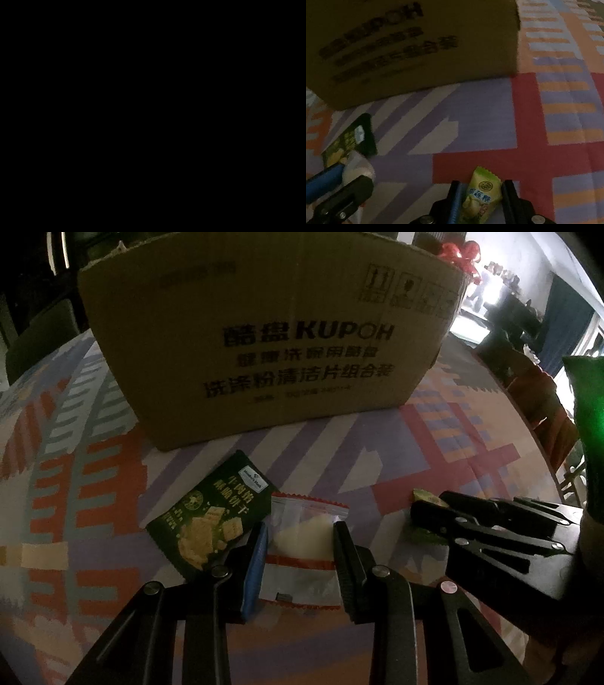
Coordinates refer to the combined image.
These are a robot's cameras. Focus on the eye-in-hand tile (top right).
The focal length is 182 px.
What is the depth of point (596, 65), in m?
0.159
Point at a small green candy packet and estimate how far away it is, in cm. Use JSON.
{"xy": [479, 201], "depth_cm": 11.3}
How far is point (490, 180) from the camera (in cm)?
12.2
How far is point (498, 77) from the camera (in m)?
0.166
